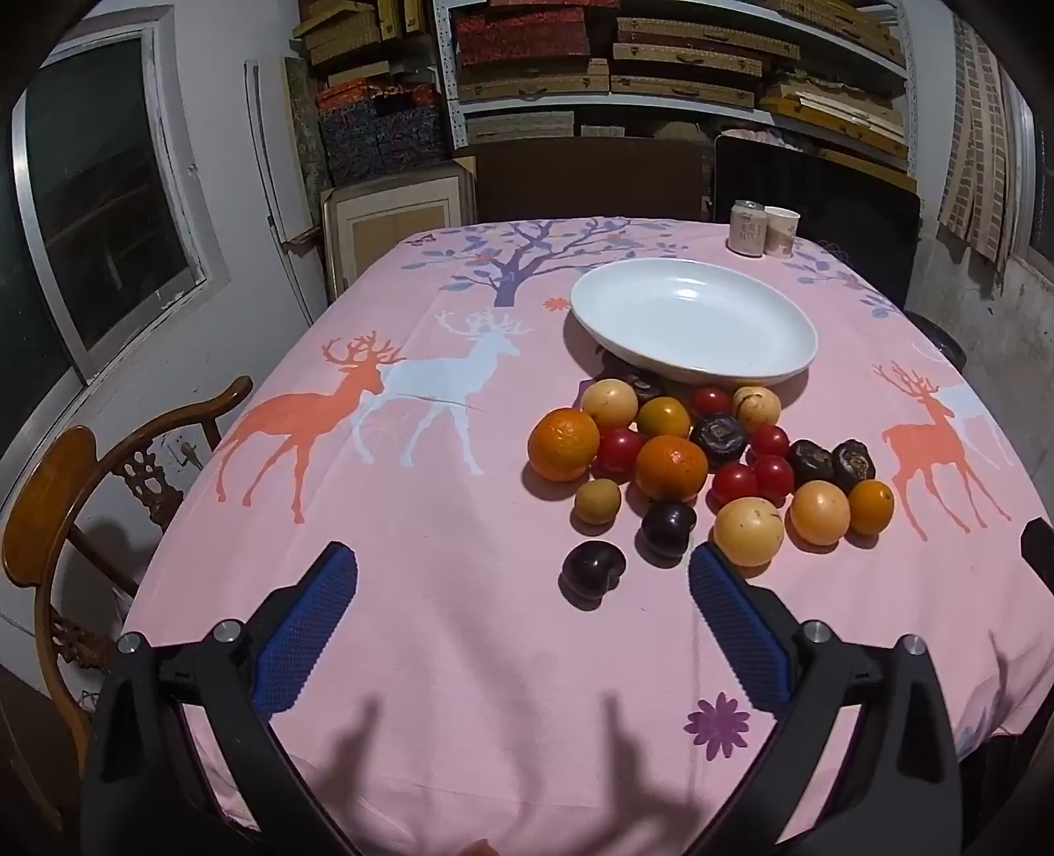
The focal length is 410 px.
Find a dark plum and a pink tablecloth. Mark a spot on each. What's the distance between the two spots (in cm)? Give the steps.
Dark plum: at (593, 567), depth: about 19.2 cm
Pink tablecloth: at (422, 633), depth: about 19.2 cm
Offset in the image plane: about 9.7 cm
Depth offset = 19.2 - 19.2 = 0.0 cm
Total distance = sqrt(offset in the image plane^2 + depth offset^2) = sqrt(9.7^2 + 0.0^2) = 9.7 cm
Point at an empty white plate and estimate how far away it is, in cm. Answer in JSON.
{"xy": [692, 317], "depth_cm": 39.6}
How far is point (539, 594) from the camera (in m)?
0.207
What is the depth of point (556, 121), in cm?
114.2
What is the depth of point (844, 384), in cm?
30.8
